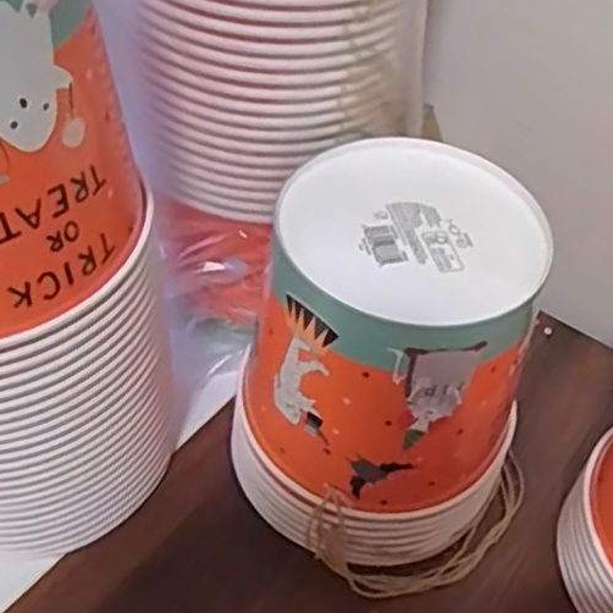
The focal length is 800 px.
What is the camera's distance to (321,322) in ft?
1.151

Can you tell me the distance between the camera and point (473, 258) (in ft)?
1.229

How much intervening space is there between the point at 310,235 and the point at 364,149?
0.226ft

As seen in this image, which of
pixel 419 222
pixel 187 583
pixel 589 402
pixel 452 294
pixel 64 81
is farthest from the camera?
pixel 589 402

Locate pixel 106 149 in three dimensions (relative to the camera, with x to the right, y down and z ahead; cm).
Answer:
(-8.0, -6.3, 32.0)

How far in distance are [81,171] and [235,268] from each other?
185 mm

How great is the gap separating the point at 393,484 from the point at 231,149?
7.59 inches

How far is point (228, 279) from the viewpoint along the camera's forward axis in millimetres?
492

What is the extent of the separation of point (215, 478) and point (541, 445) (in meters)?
0.216

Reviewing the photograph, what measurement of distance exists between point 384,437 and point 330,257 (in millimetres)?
90

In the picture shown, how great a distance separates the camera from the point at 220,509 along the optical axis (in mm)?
470

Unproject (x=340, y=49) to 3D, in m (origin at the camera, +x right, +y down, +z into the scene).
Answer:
(0.017, -0.127, 0.392)

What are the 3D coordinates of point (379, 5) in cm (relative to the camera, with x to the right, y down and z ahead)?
(3.5, -14.5, 38.4)

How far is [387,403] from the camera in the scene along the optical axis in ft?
1.190

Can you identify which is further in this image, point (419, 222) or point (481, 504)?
point (481, 504)

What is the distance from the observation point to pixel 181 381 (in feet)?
1.687

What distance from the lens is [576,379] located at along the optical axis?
0.570 metres

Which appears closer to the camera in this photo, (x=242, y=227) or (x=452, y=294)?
(x=452, y=294)

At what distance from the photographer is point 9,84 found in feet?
0.864

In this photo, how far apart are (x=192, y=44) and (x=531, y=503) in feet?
1.096

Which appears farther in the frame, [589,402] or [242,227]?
[589,402]

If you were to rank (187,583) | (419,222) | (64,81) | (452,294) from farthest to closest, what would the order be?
1. (187,583)
2. (419,222)
3. (452,294)
4. (64,81)

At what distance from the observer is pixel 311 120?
41.8 cm
